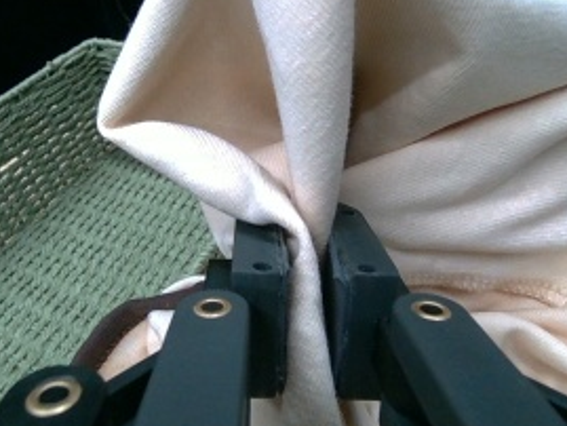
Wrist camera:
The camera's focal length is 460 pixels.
Q1. how far away is the surface at [298, 70] from the basket at [9, 268]
A: 23.8 centimetres B: 38.3 centimetres
A1. B: 38.3 centimetres

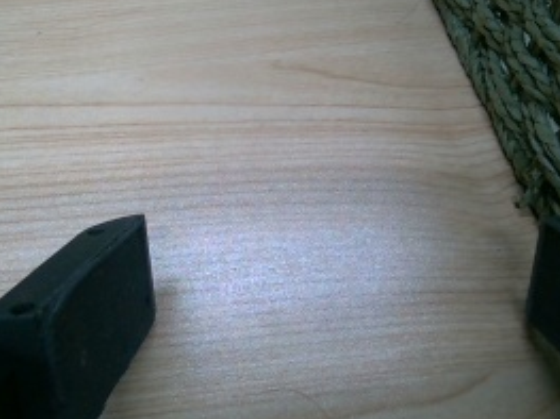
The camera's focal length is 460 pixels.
Q2. how far away is the surface at [337, 400] from the surface at [243, 324]
A: 1.4 centimetres B: 2.6 centimetres C: 4.8 centimetres D: 9.1 centimetres
A2. B: 2.6 centimetres

